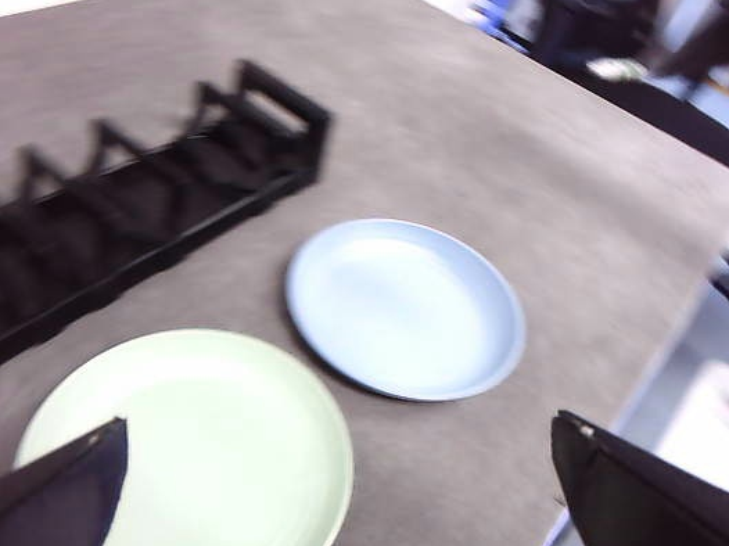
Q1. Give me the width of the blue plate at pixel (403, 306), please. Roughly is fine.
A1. 21 cm

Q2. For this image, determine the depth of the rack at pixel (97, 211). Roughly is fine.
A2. 45 cm

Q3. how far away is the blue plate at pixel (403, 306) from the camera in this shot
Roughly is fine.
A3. 55 cm

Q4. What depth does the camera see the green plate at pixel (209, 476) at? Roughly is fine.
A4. 41 cm

